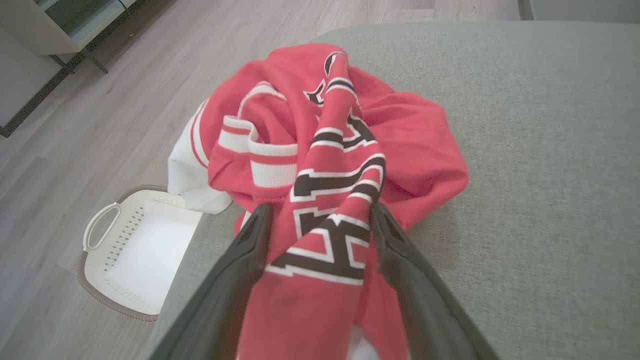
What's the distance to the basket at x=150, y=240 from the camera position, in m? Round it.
0.58m.
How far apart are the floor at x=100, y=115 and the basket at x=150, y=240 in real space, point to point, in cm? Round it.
91cm.
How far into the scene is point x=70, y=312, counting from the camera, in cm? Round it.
59cm.
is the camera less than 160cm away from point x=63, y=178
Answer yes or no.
Yes.
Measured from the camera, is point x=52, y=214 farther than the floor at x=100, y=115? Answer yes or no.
No.
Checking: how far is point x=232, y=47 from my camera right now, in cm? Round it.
111cm.
